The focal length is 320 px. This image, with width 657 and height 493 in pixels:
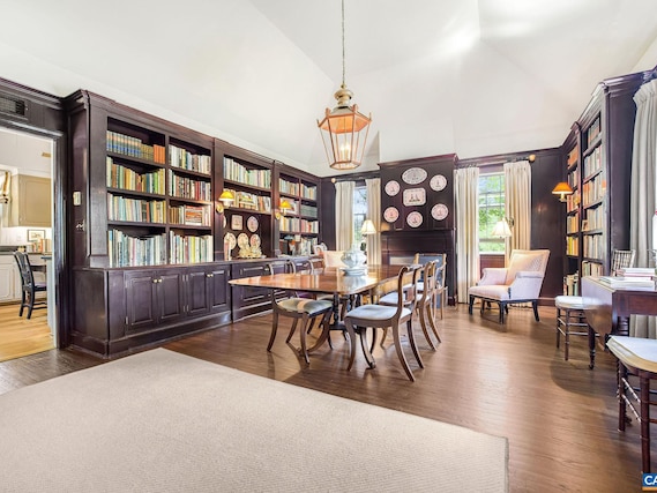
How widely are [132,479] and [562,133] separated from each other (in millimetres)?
6685

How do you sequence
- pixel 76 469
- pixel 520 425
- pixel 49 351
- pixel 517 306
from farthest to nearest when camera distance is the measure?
pixel 517 306 → pixel 49 351 → pixel 520 425 → pixel 76 469

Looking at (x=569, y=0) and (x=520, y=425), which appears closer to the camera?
(x=520, y=425)

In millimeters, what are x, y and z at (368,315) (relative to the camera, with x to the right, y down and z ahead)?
(325, 569, 2661)

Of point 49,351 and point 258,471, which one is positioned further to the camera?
point 49,351

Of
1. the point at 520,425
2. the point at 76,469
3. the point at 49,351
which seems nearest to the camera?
the point at 76,469

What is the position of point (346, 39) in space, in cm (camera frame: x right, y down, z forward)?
(25, -292, 455)

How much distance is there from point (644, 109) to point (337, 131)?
268 centimetres

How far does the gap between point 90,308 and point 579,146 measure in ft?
20.4

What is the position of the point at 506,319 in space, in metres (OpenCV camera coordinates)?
(2.47, 1.02, 4.62)

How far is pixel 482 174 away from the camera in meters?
6.09

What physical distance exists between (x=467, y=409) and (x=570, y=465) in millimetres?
588

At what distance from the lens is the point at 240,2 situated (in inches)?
138

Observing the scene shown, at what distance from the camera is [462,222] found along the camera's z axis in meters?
5.88

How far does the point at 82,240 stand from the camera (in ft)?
10.3

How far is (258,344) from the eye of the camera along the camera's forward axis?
3411 millimetres

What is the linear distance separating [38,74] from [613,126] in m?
5.54

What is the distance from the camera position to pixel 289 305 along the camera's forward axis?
3.06m

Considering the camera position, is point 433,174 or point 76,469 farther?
point 433,174

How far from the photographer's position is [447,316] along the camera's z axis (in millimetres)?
4766

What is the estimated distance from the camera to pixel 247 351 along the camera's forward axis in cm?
319

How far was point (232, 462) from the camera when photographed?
153cm

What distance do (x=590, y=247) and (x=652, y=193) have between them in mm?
1464
